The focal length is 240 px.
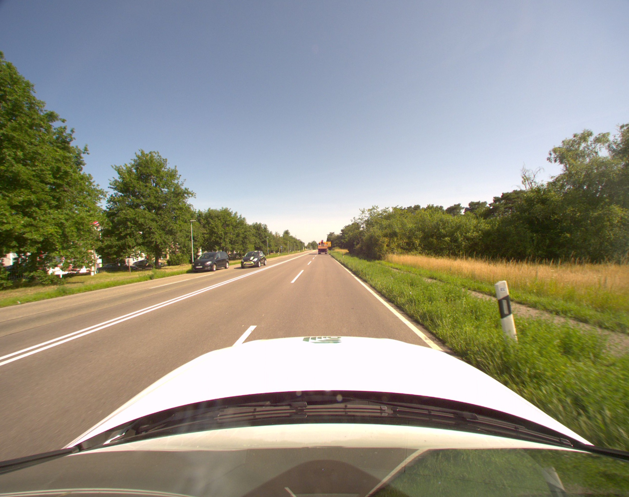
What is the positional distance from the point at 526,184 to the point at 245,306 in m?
29.8

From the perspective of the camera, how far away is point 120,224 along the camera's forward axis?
2524 cm

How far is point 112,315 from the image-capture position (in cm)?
569

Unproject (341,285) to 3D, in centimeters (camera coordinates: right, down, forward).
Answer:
(92, 155, 949)

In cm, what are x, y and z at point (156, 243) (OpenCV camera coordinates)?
(-1713, -43, 2483)

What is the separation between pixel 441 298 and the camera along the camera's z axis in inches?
223

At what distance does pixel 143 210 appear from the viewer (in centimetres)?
2449

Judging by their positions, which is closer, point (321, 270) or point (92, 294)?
point (92, 294)

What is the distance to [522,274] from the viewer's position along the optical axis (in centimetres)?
773

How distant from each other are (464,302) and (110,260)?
109ft

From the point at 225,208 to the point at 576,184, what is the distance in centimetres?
4830

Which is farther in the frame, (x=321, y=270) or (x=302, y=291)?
(x=321, y=270)

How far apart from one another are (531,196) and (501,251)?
4673 mm

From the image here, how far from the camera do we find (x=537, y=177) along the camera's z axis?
23016 mm

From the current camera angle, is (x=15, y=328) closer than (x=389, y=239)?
Yes

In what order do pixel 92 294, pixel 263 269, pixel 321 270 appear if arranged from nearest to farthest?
pixel 92 294
pixel 321 270
pixel 263 269

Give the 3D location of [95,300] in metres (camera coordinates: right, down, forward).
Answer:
(-7.94, 1.87, 8.38)

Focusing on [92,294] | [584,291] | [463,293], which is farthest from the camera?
[92,294]

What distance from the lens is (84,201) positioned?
20.8m

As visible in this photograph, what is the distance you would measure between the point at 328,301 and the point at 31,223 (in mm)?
17528

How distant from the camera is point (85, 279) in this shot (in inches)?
767

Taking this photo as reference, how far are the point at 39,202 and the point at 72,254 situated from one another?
3.43m

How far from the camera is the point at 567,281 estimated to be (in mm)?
6383
